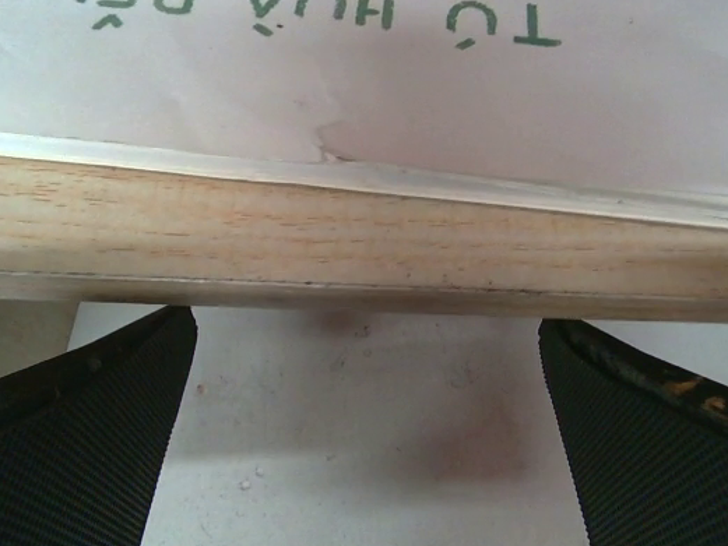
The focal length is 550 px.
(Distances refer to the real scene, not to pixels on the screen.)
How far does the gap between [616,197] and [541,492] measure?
0.461ft

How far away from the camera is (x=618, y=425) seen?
0.339 ft

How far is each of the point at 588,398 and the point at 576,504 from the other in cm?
9.2

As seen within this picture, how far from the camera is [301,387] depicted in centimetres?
20.3

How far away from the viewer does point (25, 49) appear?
8.7cm

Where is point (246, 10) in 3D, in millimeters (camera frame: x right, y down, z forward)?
(-19, -44, 90)

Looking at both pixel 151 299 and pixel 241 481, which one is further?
pixel 241 481

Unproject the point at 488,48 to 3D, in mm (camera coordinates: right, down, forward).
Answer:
(20, -36, 88)

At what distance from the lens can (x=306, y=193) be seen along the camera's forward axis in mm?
90

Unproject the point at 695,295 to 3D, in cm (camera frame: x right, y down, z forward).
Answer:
(5.4, 0.4, 9.0)

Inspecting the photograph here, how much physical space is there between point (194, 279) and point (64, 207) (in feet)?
0.080

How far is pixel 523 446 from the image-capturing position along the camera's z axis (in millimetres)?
197

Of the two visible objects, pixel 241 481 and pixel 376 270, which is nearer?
pixel 376 270

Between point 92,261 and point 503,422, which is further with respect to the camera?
point 503,422

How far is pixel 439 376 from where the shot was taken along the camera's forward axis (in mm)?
207

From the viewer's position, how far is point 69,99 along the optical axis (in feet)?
0.278

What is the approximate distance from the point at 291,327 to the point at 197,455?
55mm

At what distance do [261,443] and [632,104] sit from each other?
0.522ft

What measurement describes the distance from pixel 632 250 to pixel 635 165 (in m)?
0.015

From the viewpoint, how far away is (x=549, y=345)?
0.146 meters

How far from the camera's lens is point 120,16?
0.089 meters
